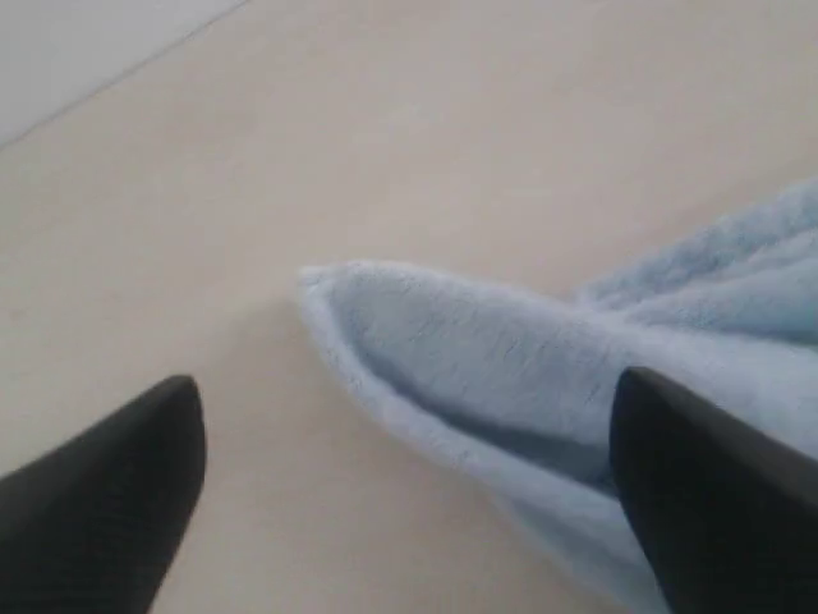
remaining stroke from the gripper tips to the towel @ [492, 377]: 10.5 cm
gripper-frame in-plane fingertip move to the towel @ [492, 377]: Right 3.0 cm, then down 4.5 cm
